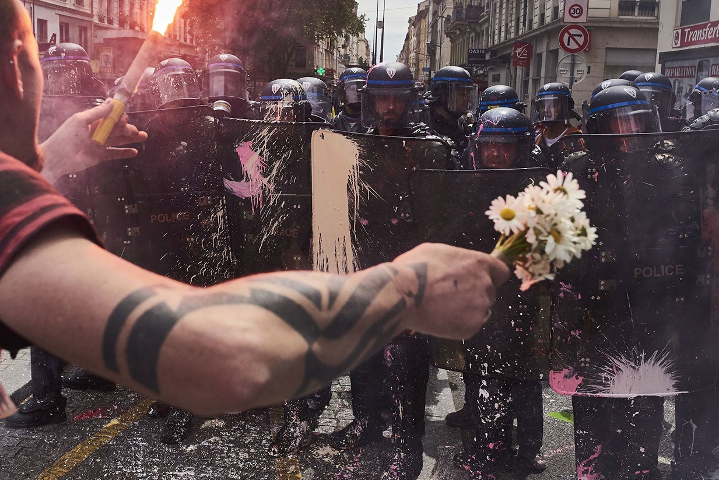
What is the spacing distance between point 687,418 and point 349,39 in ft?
160

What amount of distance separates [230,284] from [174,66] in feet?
29.2

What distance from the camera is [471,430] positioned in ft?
17.6

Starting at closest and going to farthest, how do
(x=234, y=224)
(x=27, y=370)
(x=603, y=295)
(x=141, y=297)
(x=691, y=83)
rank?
(x=141, y=297)
(x=603, y=295)
(x=234, y=224)
(x=27, y=370)
(x=691, y=83)

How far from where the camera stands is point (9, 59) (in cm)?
127

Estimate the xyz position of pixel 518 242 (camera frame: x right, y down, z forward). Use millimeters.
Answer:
(338, 5, 1686)

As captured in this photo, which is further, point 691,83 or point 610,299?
point 691,83

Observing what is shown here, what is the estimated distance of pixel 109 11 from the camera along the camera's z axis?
39.0 m

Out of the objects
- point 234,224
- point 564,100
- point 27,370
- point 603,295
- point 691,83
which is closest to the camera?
point 603,295

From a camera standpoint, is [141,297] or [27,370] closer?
[141,297]

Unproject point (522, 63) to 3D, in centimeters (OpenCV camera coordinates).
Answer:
(360, -394, 1742)

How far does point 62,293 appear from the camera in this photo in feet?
2.92

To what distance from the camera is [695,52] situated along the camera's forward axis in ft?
63.4

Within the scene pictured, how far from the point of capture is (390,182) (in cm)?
425

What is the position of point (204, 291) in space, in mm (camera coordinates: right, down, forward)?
(-198, 66, 963)

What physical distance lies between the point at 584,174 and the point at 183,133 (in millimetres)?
2643

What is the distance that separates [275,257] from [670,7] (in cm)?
1886

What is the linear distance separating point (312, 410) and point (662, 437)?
2.33 m

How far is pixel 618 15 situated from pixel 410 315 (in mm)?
31060

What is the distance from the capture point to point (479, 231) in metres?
4.03

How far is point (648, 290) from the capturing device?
3.88m

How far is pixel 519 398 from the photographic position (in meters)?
4.80
